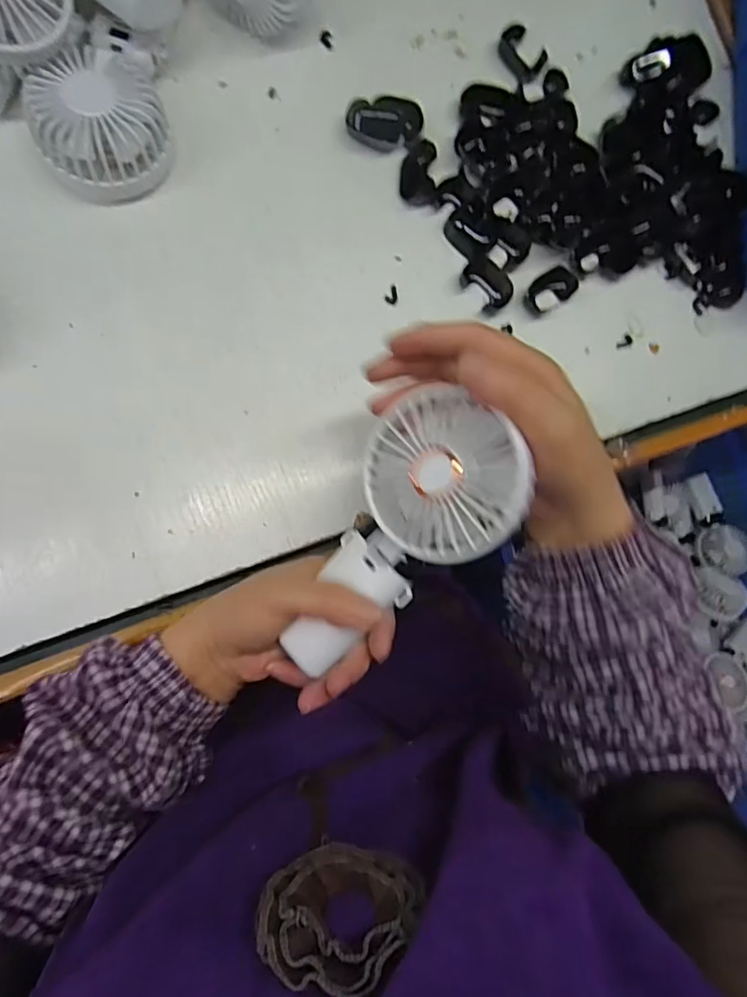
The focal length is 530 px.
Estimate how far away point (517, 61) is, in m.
0.415
